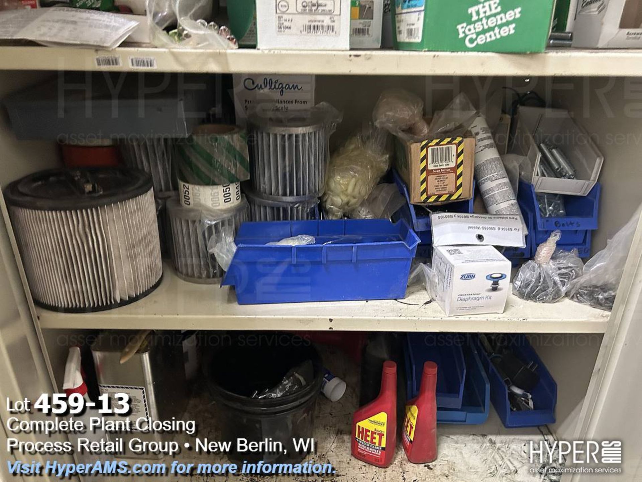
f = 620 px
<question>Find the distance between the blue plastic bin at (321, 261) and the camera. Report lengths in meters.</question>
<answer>0.938 m or so.</answer>
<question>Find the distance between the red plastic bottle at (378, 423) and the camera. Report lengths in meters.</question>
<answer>1.074 m or so.</answer>
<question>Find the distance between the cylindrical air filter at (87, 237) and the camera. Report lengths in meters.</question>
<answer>0.874 m or so.</answer>
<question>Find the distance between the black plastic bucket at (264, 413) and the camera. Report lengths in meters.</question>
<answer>1.036 m or so.</answer>
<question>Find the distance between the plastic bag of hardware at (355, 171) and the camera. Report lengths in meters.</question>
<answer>1.073 m or so.</answer>
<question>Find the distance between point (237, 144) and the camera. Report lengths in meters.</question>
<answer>0.954 m or so.</answer>
